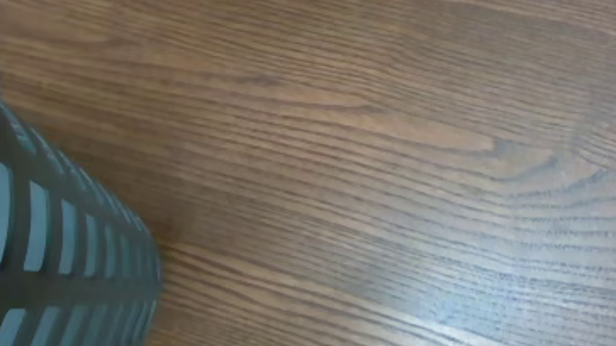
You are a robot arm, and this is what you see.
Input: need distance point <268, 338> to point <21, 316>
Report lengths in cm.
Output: 21.5 centimeters
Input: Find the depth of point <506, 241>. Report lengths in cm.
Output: 34.6 centimeters
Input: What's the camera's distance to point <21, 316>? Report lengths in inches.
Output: 5.6 inches
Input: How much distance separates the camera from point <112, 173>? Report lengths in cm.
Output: 36.8 centimeters
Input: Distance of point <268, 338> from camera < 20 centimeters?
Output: No
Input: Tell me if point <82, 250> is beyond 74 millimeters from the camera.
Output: Yes
